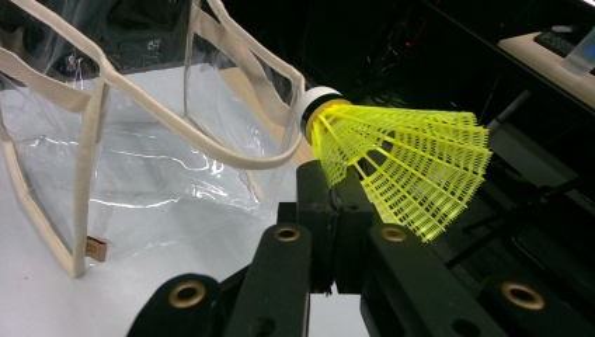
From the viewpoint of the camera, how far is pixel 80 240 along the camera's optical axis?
26.3cm

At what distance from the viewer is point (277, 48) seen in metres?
1.498

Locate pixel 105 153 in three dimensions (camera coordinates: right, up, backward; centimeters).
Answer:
(-24.2, 1.8, -38.4)

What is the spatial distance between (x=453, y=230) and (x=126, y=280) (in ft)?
4.437

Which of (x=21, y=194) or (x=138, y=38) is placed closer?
(x=21, y=194)

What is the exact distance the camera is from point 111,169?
1.225 feet

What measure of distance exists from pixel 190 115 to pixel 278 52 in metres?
1.154

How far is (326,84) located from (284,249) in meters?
1.754

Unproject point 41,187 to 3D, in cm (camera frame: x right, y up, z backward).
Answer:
(-28.2, -2.1, -33.4)

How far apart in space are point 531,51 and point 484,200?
2.680 ft

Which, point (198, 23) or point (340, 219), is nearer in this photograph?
point (340, 219)

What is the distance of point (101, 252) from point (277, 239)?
276mm

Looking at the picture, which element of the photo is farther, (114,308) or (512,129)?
(512,129)

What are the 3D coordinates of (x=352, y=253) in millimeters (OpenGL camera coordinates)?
(15, -22, -79)

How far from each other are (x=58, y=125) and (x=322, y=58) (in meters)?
1.506

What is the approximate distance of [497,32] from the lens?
4.076 ft

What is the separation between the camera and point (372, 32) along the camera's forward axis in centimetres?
149.5

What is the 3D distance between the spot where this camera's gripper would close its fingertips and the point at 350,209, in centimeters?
3.5

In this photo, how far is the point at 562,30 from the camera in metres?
1.122

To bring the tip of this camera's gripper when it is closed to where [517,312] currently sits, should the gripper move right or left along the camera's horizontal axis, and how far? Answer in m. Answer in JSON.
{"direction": "right", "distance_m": 0.029}

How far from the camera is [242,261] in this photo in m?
0.348

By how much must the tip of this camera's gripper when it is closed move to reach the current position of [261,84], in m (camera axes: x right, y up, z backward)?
(-0.045, 0.091, -0.197)

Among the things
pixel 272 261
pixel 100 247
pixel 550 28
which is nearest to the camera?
pixel 272 261

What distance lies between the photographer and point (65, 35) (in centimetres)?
21.8

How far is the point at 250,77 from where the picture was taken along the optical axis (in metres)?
0.326

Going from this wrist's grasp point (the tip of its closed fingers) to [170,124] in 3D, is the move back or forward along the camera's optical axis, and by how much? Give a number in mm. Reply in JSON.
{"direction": "forward", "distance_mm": 70}

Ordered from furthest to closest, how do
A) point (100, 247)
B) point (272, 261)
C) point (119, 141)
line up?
1. point (119, 141)
2. point (100, 247)
3. point (272, 261)
